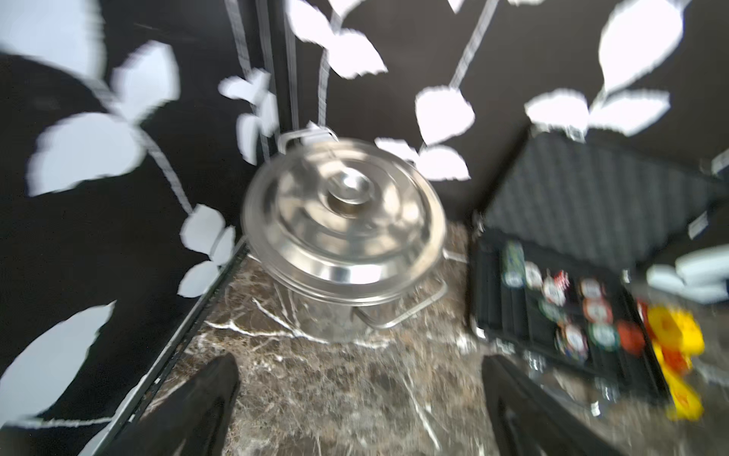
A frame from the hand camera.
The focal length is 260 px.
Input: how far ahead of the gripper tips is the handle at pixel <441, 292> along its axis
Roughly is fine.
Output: 12 inches
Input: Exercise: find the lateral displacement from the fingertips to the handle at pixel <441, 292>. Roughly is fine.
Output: right 6 inches
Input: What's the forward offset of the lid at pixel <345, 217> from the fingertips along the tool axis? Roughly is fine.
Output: 9 inches
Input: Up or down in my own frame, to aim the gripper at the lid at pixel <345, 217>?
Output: down
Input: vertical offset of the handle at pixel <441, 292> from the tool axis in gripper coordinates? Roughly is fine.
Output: down 9 inches
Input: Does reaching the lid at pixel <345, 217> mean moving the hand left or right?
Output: left
